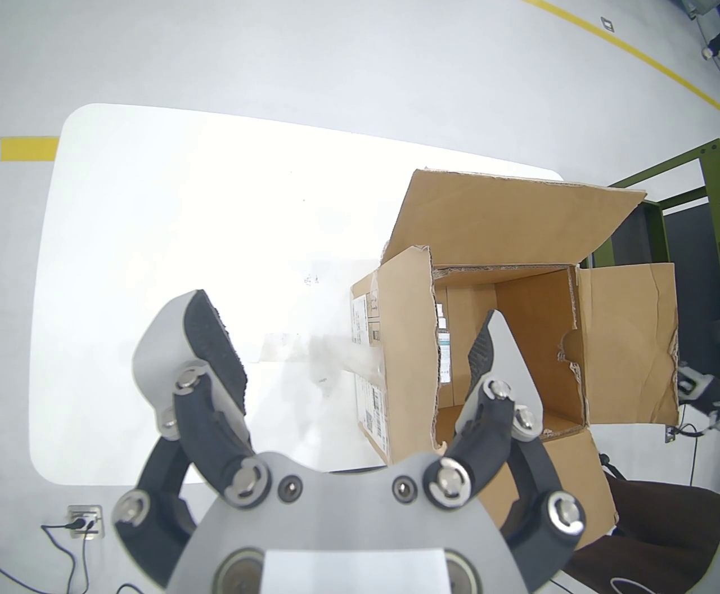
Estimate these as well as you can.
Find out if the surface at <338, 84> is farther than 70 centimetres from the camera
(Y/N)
Y

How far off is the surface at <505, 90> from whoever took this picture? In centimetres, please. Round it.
around 138 centimetres

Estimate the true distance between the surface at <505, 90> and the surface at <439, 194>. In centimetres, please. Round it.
around 172 centimetres

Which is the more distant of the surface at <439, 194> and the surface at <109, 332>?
the surface at <109, 332>

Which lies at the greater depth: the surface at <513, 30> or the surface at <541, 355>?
the surface at <513, 30>

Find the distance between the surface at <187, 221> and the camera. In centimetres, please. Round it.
around 42 centimetres

